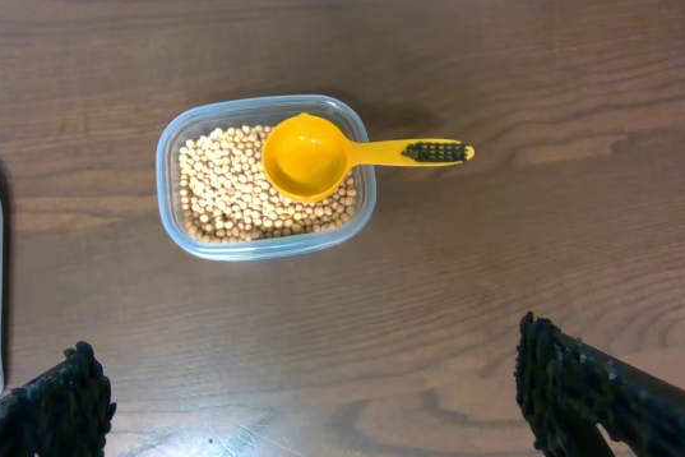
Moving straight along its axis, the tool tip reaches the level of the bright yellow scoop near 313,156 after 0.24 m.
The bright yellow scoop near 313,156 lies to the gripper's right.
